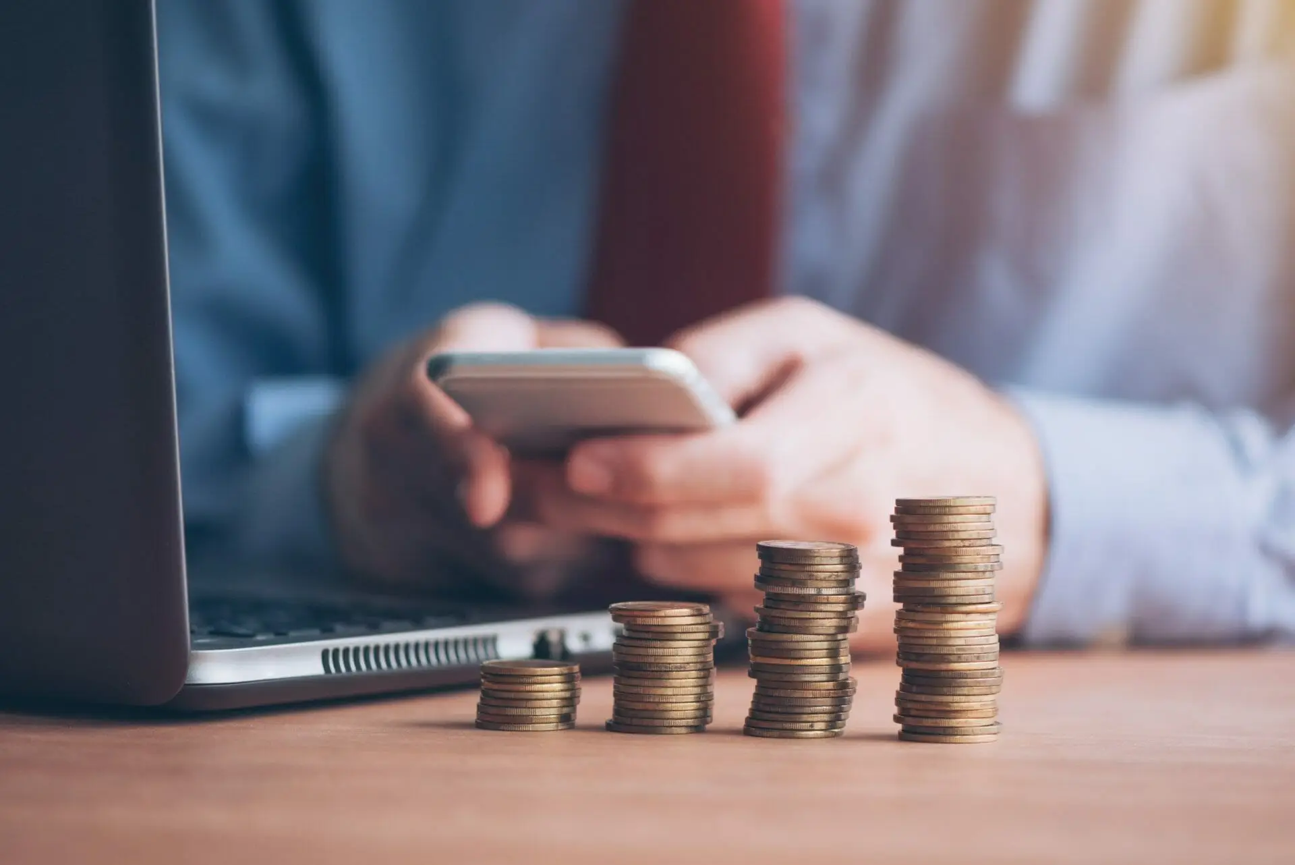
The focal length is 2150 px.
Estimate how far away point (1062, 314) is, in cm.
82.6
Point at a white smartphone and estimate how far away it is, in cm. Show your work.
Location: (578, 395)
Endpoints: (427, 374), (726, 403)
Apparent span = √((726 - 427)² + (403 - 374)²) = 300 px
Actual span ≈ 6.9 cm
Depth = focal length × actual span / apparent span = 2150 × 6.9 / 300 = 49.5 cm
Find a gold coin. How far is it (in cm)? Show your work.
Location: (792, 639)
Endpoints: (746, 635), (844, 641)
Apparent span = √((844 - 746)² + (641 - 635)²) = 98 px
Actual span ≈ 2.0 cm
Depth = focal length × actual span / apparent span = 2150 × 2.0 / 98 = 43.9 cm
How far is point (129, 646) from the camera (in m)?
0.425
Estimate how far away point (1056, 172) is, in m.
0.829
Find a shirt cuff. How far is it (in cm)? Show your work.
Location: (1141, 525)
Endpoints: (1095, 400), (1182, 639)
Apparent span = √((1182 - 1095)² + (639 - 400)²) = 254 px
Actual span ≈ 7.7 cm
Depth = focal length × actual span / apparent span = 2150 × 7.7 / 254 = 65.2 cm
